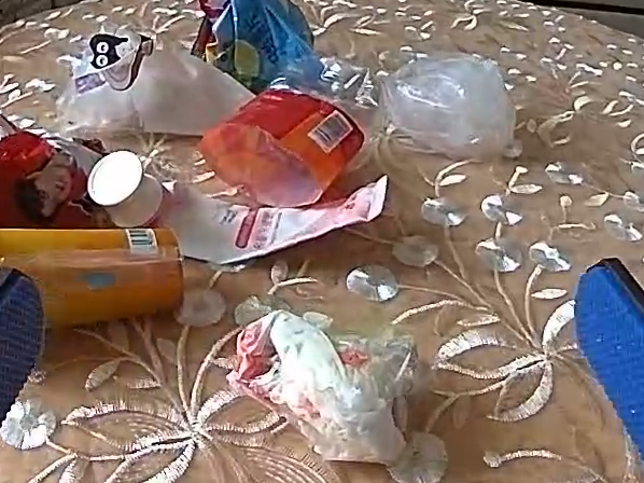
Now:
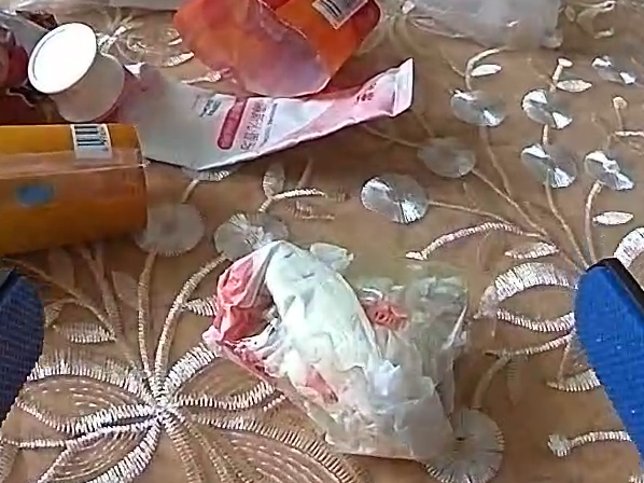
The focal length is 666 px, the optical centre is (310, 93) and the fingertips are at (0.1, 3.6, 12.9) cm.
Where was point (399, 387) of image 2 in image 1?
[360, 403]
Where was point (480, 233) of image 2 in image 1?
[438, 308]
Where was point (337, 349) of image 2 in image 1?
[318, 378]
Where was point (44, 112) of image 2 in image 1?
[98, 219]
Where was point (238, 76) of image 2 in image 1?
[251, 190]
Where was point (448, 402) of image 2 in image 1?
[401, 422]
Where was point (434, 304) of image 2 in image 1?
[389, 351]
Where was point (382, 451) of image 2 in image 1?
[353, 454]
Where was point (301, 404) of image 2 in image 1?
[297, 425]
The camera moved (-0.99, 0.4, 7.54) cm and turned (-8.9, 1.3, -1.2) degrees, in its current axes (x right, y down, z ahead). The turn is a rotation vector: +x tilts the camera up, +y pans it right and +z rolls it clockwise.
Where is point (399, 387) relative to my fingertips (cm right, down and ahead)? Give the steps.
In image 1: (360, 403)
Lens distortion: too large to triangulate
Depth by eye ≈ 13.7 cm
Right of the camera ≈ 2.0 cm
Down from the camera ≈ 6.6 cm
From the fingertips = (right, down, depth) − fingertips = (2.0, 6.6, 13.7) − (0.1, 3.6, 12.9) = (1.9, 3.0, 0.8) cm
Would closing now pinch that exact spot? no
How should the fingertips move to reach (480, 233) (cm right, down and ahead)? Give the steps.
In image 1: (438, 308)
Lens distortion: small
Corrected for the turn = (438, 308) rotated by (8.9, -1.3, 1.2) degrees = (415, 200)
Shift in x = 415 − 480 = -65 px
Pixels from centre = 415 − 310 = 105 px
Depth = (focal length × move right − pixels from centre × move ahead) ÷ shift = (666 × (-0.99) − 105 × 7.54) ÷ (-65) = (-659.34 − 791.7) ÷ (-65) = -1451.04 ÷ (-65) = 22.3 cm
Right of the camera ≈ 5.9 cm
Down from the camera ≈ 4.9 cm
From the fingertips = (right, down, depth) − fingertips = (5.9, 4.9, 22.3) − (0.1, 3.6, 12.9) = (5.8, 1.3, 9.4) cm
Would closing now pinch that exact spot? no
